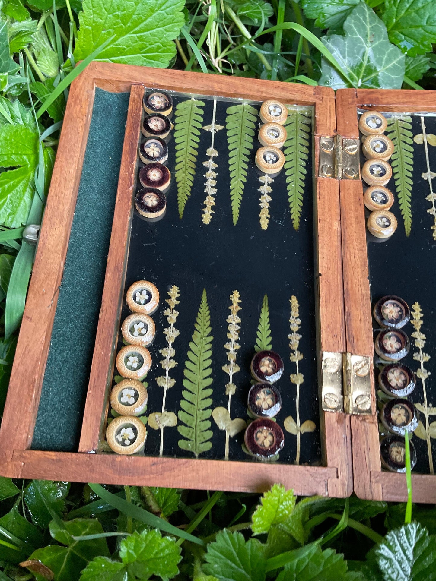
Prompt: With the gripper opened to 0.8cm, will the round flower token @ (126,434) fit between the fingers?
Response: No.

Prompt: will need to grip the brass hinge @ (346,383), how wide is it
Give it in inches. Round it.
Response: About 1in.

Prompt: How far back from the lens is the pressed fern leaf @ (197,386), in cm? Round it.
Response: About 31cm.

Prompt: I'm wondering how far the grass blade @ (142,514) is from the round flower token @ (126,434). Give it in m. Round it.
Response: About 0.04m.

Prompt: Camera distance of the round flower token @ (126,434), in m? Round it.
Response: About 0.29m.

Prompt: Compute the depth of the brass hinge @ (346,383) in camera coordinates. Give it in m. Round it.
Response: About 0.30m.

